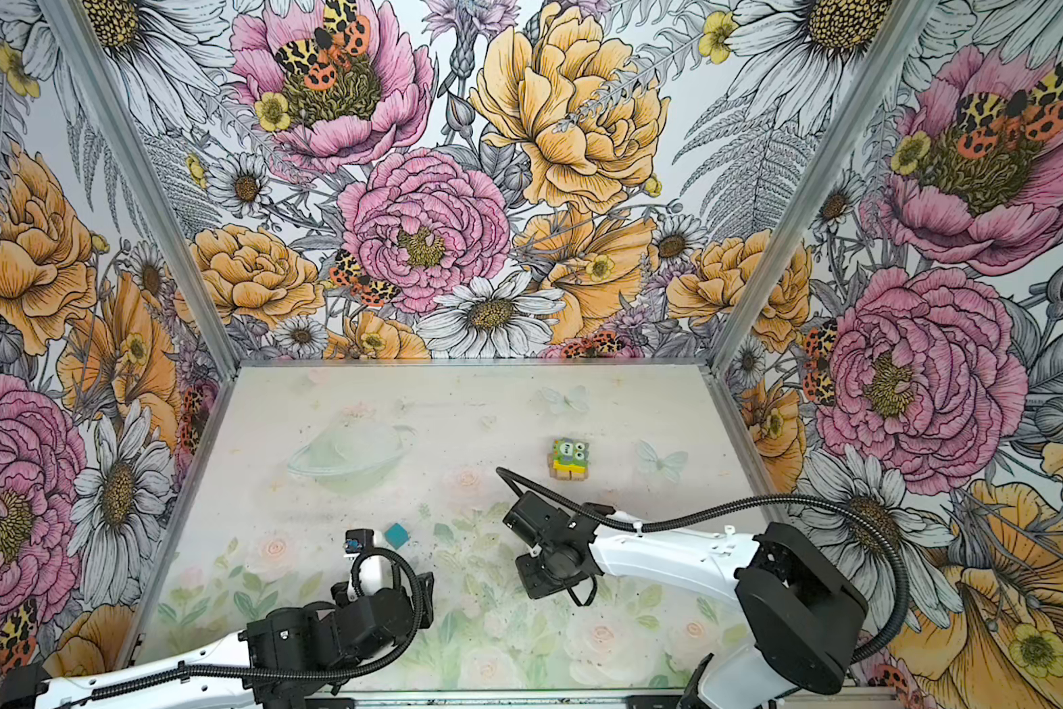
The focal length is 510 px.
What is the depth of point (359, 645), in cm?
56.4
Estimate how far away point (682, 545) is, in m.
0.533
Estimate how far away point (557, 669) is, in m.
0.811
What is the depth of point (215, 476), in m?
1.045
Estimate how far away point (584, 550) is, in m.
0.619
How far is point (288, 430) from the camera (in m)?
1.116
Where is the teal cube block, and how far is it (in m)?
(397, 534), 0.934 m
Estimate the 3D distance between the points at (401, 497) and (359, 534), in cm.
32.4
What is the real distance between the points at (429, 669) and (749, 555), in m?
0.528
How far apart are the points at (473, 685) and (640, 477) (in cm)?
51.3
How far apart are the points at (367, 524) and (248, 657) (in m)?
0.448
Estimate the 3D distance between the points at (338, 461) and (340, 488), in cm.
6.5
